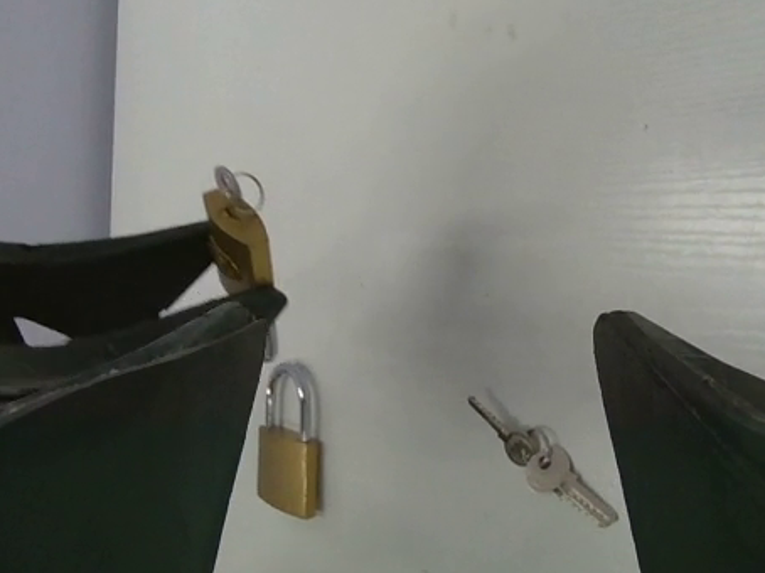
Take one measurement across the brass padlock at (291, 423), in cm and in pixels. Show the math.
Real size ≈ 10.1 cm
Opposite edges: (288, 512), (294, 362)
Size in pixels = √((294 - 288)² + (512 - 362)²) = 150 px
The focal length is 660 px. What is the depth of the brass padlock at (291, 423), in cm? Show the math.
Depth = focal length × real size / size in pixels = 660 × 10.1 / 150 = 44.4 cm
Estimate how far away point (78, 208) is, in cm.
80.1
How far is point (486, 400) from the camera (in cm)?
34.1
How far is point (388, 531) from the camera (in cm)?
39.2
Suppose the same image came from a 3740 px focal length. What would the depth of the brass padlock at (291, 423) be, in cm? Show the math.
Depth = focal length × real size / size in pixels = 3740 × 10.1 / 150 = 251.8 cm
